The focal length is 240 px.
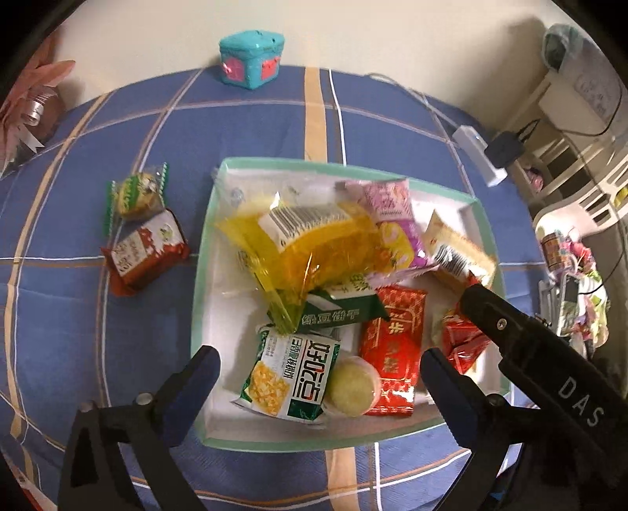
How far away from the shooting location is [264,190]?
19.1 centimetres

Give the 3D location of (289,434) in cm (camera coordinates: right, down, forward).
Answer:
(-2.0, 11.5, 14.8)

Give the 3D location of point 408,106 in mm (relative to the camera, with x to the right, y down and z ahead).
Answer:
(160, -297, 326)

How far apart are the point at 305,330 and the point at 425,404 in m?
0.134

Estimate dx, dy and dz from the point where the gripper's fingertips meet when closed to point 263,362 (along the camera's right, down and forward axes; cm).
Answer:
(-3.4, 2.1, 1.7)

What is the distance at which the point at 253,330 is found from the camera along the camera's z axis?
176mm

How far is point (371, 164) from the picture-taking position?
25.3 cm

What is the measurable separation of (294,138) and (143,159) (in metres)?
0.181

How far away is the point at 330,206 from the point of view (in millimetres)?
140

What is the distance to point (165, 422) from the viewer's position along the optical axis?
0.055m

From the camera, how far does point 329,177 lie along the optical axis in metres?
0.215

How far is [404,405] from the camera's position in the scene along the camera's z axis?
0.562 ft

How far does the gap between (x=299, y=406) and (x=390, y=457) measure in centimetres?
10.9

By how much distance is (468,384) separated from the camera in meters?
0.073

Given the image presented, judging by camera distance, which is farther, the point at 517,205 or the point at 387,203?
the point at 517,205

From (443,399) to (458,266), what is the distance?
0.482 ft

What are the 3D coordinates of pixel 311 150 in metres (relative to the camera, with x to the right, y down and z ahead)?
(-0.006, -0.138, 0.242)

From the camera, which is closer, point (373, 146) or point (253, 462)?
point (253, 462)

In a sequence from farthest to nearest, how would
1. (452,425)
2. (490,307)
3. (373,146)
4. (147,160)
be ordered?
1. (373,146)
2. (147,160)
3. (490,307)
4. (452,425)

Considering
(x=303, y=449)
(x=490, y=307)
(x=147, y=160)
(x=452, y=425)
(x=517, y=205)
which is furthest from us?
(x=517, y=205)

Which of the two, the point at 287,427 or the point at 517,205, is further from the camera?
the point at 517,205

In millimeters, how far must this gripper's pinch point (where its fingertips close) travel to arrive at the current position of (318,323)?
26

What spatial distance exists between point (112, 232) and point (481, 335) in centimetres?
34.3

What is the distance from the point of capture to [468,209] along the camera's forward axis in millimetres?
252

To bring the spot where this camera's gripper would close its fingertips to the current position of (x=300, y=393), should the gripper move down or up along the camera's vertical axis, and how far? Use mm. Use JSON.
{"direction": "down", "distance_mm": 42}

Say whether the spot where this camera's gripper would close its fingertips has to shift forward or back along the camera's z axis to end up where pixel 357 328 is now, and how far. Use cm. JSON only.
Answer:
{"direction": "forward", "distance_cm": 6.0}

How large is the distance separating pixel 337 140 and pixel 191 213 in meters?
0.183
